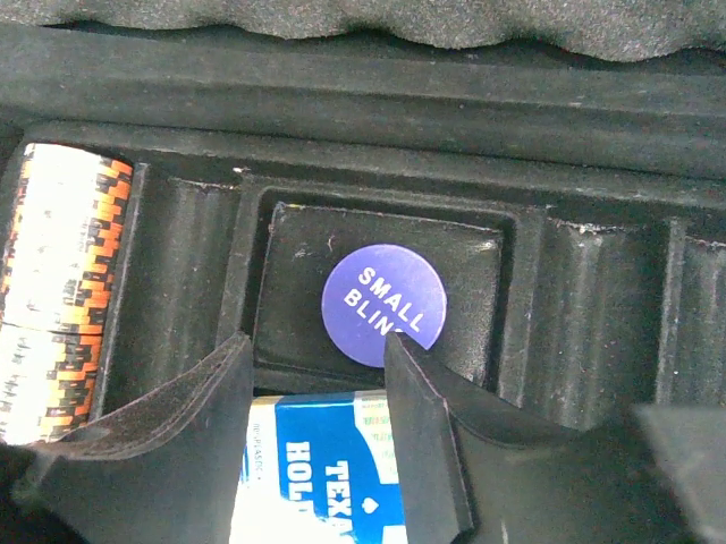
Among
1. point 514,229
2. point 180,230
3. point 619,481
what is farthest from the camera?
point 180,230

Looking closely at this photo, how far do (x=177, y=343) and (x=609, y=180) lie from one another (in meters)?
0.17

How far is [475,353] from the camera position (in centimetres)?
18.6

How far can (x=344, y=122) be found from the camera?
6.08 inches

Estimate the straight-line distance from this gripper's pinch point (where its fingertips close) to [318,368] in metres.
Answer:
0.04

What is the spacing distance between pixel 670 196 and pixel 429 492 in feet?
0.40

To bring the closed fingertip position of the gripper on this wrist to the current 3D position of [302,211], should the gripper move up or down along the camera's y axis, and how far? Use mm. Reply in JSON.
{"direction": "up", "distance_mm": 45}

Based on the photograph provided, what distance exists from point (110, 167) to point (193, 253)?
1.80 inches

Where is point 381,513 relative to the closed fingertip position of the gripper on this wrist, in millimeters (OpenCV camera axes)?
(19, 53, 1)

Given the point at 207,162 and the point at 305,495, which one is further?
the point at 207,162

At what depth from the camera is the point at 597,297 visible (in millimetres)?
184

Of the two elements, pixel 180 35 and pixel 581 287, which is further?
pixel 581 287

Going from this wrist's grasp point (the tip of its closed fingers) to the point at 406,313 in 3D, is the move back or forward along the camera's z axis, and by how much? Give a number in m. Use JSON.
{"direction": "forward", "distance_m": 0.039}

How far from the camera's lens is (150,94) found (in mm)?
156

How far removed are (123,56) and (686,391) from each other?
21.9 centimetres

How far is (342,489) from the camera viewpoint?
151 millimetres

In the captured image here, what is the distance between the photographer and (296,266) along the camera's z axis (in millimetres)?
196

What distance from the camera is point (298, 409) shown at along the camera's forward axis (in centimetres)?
15.4

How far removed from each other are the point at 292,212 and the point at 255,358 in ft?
0.20

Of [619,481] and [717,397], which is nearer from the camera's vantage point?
[619,481]

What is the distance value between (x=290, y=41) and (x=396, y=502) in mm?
150

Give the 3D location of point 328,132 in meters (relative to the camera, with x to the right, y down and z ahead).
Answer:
(-0.011, -0.045, 0.159)

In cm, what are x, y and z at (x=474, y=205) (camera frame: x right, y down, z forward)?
(3.9, -2.3, 17.6)

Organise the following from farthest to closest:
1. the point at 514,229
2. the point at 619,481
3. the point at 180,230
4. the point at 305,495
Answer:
the point at 180,230 > the point at 514,229 > the point at 305,495 > the point at 619,481

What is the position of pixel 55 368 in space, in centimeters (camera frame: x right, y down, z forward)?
(-11.0, 3.5, 16.6)

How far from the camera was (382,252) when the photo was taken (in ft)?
0.62

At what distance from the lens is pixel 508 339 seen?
0.560 ft
